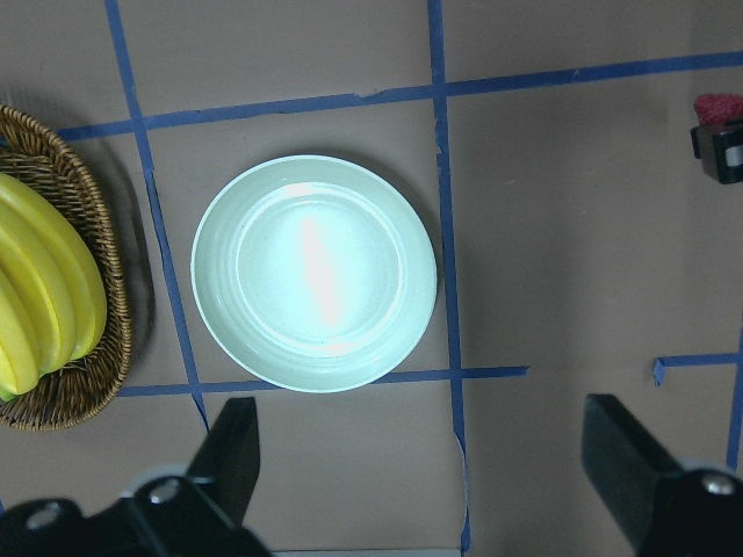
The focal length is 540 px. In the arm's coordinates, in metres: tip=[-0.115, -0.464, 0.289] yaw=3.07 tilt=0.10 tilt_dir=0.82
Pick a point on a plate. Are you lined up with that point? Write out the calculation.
Plate: at (314, 263)
Going straight down, the gripper lands at: (424, 230)
Gap right in the image: about -0.090 m
Gap up in the image: about -0.031 m
Image right, in the arm's axes = (cos(yaw), sin(yaw)) = (cos(3.07), sin(3.07)) = (-0.997, 0.072)
Image up, in the arm's axes = (-sin(yaw), cos(yaw)) = (-0.072, -0.997)
Move = gap right * image right + gap up * image up = -0.090 * (-0.997, 0.072) + (-0.031) * (-0.072, -0.997) = (0.092, 0.024) m
New position = tip + move = (-0.115, -0.464) + (0.092, 0.024) = (-0.023, -0.440) m
Distance to move = sqrt(0.092^2 + 0.024^2) = 0.095 m
Lined up (within 0.02 m)? 0.095 >= 0.02, so no
